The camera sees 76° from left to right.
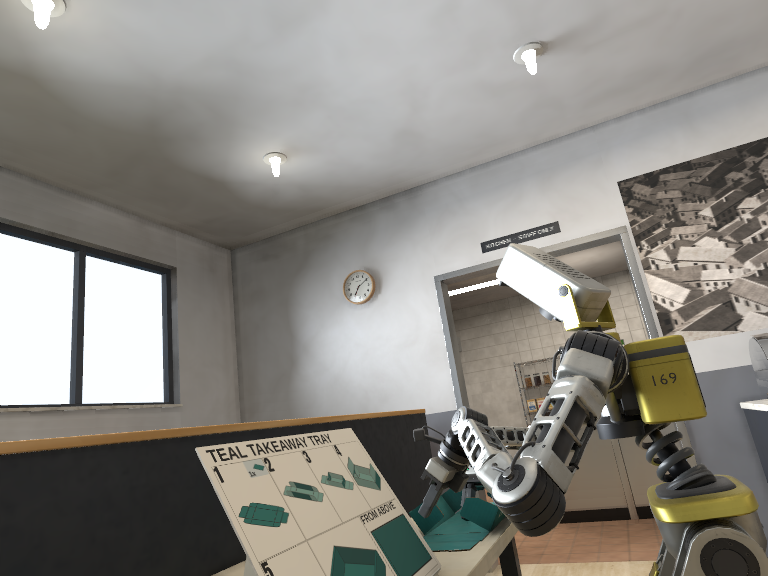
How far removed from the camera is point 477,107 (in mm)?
3277

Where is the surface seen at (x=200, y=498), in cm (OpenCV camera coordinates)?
(-41.3, 47.4, 111.0)

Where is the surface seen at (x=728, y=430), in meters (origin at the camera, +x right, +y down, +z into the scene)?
(2.099, 0.868, 3.001)

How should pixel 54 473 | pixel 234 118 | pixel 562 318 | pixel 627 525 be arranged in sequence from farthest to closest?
pixel 627 525 → pixel 234 118 → pixel 562 318 → pixel 54 473

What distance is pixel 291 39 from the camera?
2500 millimetres

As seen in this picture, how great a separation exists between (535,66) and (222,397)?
142.09 inches

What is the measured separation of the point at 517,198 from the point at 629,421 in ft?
9.954

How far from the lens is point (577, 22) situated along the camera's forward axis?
266.6 cm

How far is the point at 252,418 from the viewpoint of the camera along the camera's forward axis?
14.797 ft

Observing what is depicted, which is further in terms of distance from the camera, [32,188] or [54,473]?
[32,188]

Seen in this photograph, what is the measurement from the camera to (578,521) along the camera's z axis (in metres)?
4.428

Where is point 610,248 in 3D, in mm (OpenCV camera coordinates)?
(3162, -551, 6874)

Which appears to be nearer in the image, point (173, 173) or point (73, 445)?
point (73, 445)

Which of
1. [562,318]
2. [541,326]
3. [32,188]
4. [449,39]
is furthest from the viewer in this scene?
[541,326]

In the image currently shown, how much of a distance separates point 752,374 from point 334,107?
3.043 m

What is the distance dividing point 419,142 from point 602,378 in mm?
3022

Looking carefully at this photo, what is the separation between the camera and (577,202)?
3.642 metres

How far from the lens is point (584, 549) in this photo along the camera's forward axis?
11.865 ft

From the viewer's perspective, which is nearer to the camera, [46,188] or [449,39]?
[449,39]

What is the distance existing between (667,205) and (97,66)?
3.553m

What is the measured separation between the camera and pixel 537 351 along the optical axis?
8550 mm

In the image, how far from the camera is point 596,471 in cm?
444.3

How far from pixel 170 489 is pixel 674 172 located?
3619mm
